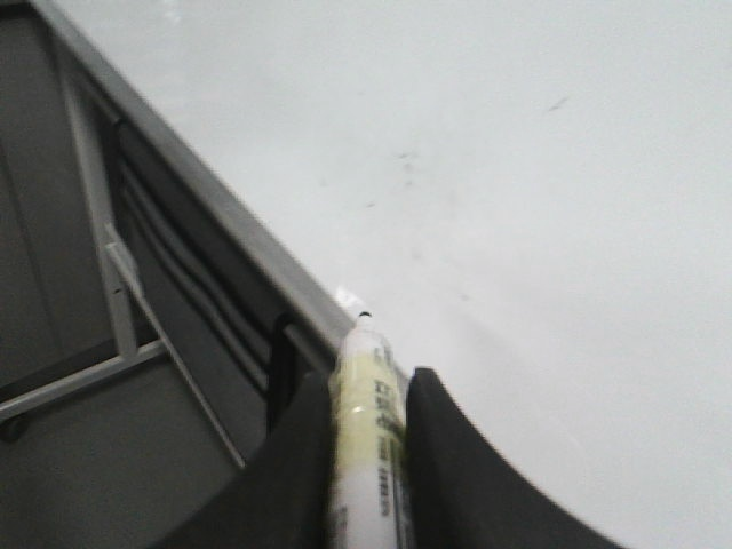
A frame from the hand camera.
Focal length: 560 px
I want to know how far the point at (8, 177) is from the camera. Approx. 34.4 inches
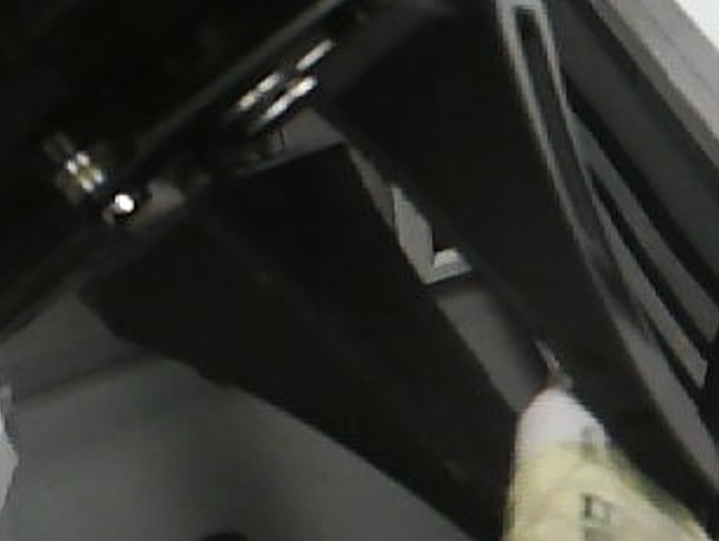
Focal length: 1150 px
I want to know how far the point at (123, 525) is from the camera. Approx. 51.9 inches
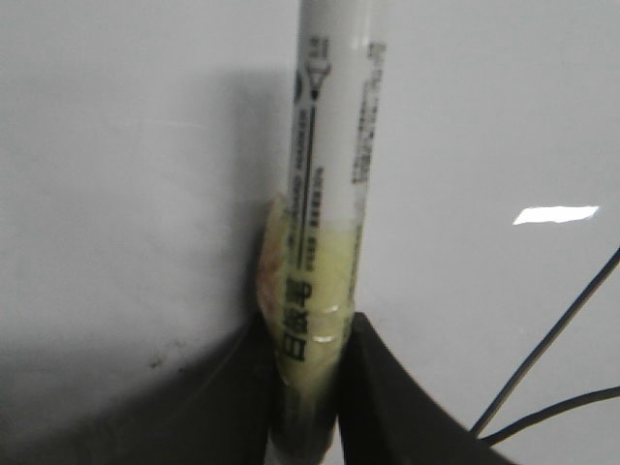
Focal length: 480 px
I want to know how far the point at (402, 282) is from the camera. Approx. 5.2 inches
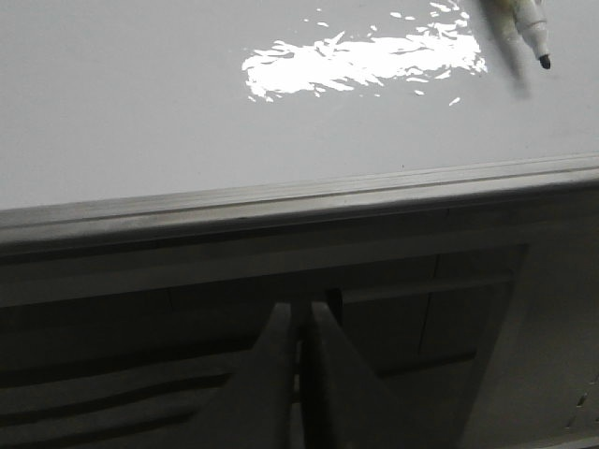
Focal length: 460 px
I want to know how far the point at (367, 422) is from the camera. Approx. 2.6 inches
